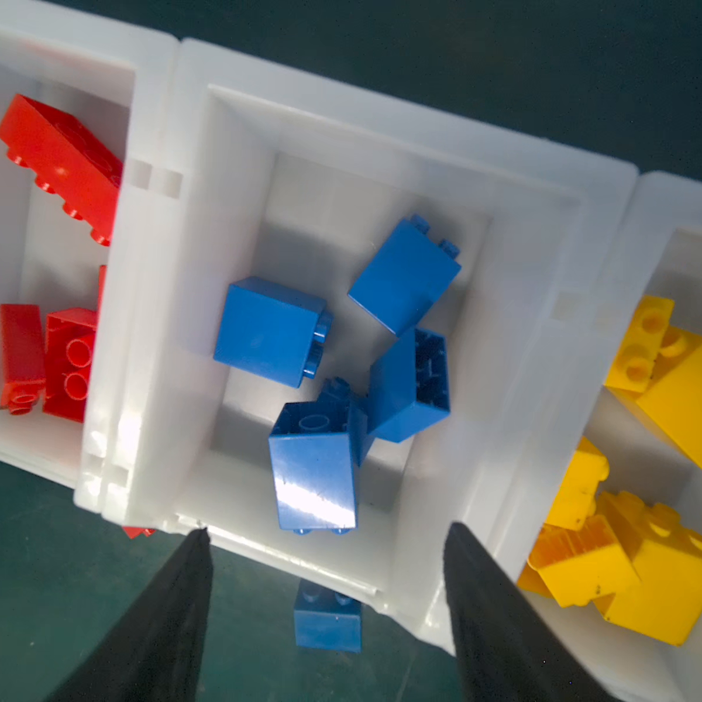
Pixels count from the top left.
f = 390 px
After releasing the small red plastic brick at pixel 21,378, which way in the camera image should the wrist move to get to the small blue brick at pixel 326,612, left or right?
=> right
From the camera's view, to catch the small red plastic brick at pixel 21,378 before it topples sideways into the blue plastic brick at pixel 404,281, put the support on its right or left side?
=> right
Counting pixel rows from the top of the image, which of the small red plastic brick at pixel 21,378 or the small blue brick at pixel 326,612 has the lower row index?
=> the small red plastic brick
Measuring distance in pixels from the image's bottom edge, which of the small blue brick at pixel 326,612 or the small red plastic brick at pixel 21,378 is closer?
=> the small blue brick
